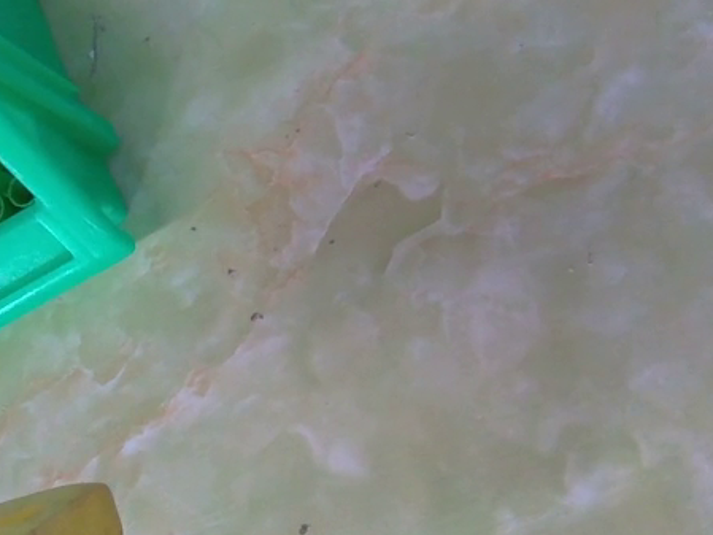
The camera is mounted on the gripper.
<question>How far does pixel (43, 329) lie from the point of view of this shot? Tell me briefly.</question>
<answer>It's roughly 9.5 in from the lens.</answer>
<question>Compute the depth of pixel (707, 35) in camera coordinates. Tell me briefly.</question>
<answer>7.5 in, roughly.</answer>
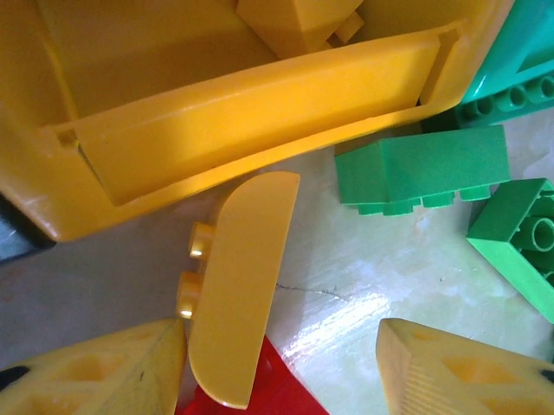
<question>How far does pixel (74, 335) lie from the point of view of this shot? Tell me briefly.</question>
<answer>It's roughly 4.1 in from the lens.</answer>
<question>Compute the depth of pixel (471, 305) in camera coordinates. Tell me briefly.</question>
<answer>5.8 in, roughly.</answer>
